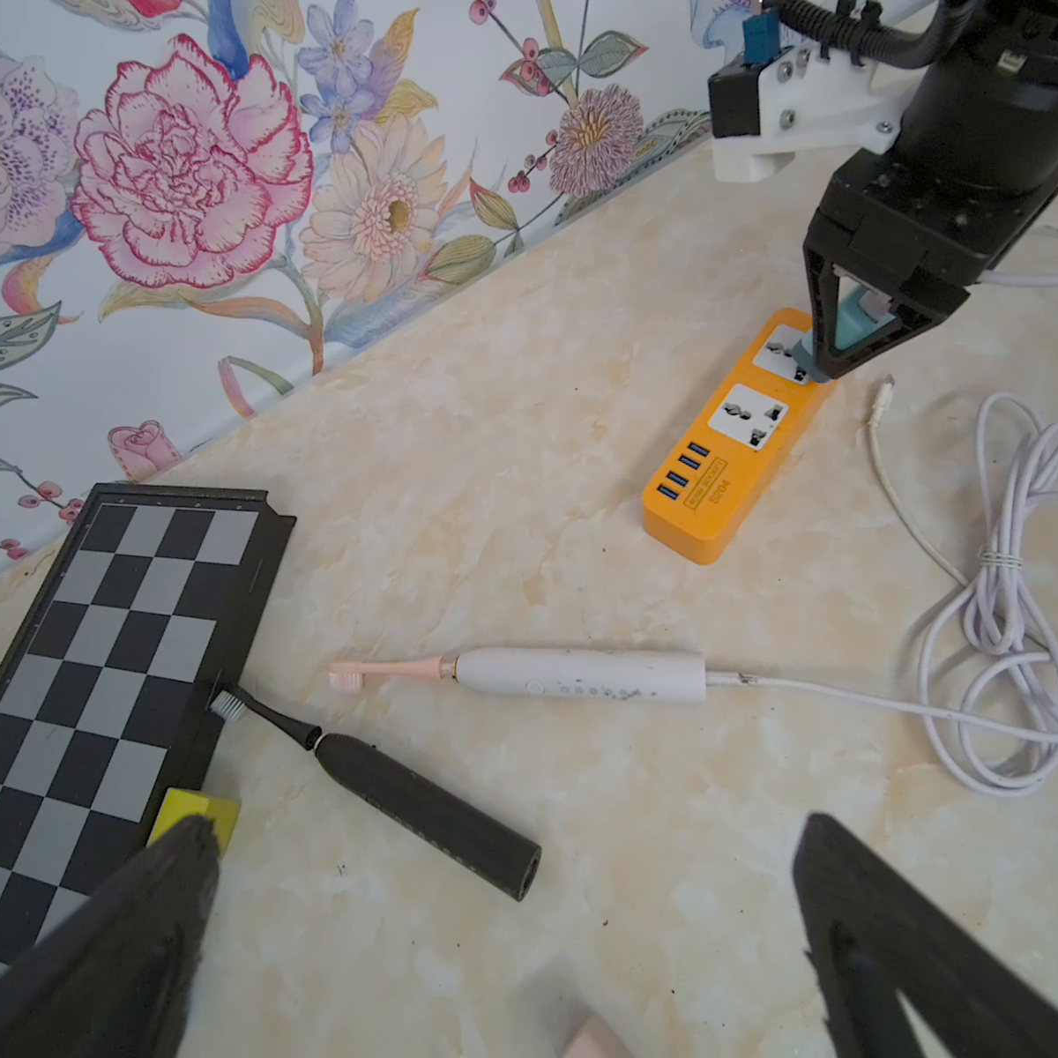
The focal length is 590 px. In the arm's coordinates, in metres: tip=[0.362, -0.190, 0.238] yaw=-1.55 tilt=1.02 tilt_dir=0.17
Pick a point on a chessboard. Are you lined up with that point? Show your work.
Chessboard: pixel (96, 729)
Spot straight below the gripper: (624, 876)
Error right in the image ≈ -0.300 m
Error up in the image ≈ 0.073 m
Image right, in the arm's axes = (cos(yaw), sin(yaw)) = (cos(-1.55), sin(-1.55)) = (0.021, -1.000)
Image up, in the arm's axes = (-sin(yaw), cos(yaw)) = (1.000, 0.021)
Move = error right · image right + error up · image up = -0.300 · (0.021, -1.000) + 0.073 · (1.000, 0.021) = (0.067, 0.302) m
Target = tip + move = (0.362, -0.190) + (0.067, 0.302) = (0.429, 0.112) m
Distance to move = √(0.067² + 0.302²) = 0.309 m
Lined up (within 0.02 m)? 0.309 ≥ 0.02, so no
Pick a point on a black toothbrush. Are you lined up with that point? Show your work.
Black toothbrush: pixel (413, 802)
Spot straight below the gripper: (624, 876)
Error right in the image ≈ -0.101 m
Error up in the image ≈ 0.031 m
Image right, in the arm's axes = (cos(yaw), sin(yaw)) = (cos(-1.55), sin(-1.55)) = (0.021, -1.000)
Image up, in the arm's axes = (-sin(yaw), cos(yaw)) = (1.000, 0.021)
Move = error right · image right + error up · image up = -0.101 · (0.021, -1.000) + 0.031 · (1.000, 0.021) = (0.029, 0.102) m
Target = tip + move = (0.362, -0.190) + (0.029, 0.102) = (0.391, -0.088) m
Distance to move = √(0.029² + 0.102²) = 0.106 m
Lined up (within 0.02 m)? 0.106 ≥ 0.02, so no
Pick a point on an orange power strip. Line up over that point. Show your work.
Orange power strip: pixel (713, 475)
Spot straight below the gripper: (624, 876)
Error right in the image ≈ 0.071 m
Error up in the image ≈ 0.181 m
Image right, in the arm's axes = (cos(yaw), sin(yaw)) = (cos(-1.55), sin(-1.55)) = (0.021, -1.000)
Image up, in the arm's axes = (-sin(yaw), cos(yaw)) = (1.000, 0.021)
Move = error right · image right + error up · image up = 0.071 · (0.021, -1.000) + 0.181 · (1.000, 0.021) = (0.182, -0.067) m
Target = tip + move = (0.362, -0.190) + (0.182, -0.067) = (0.544, -0.257) m
Distance to move = √(0.182² + (-0.067)²) = 0.194 m
Already lined up (within 0.02 m)? 0.194 ≥ 0.02, so no
